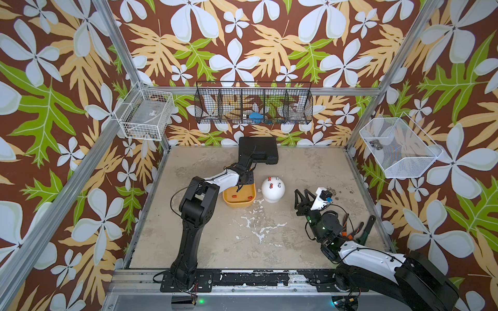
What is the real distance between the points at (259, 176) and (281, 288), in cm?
54.7
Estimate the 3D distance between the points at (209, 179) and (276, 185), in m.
0.388
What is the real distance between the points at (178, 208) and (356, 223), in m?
0.881
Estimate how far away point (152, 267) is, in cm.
79.6
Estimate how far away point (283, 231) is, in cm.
88.5
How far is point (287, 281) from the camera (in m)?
0.765
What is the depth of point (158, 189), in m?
1.050
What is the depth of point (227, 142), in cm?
124.6
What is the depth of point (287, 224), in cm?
91.2
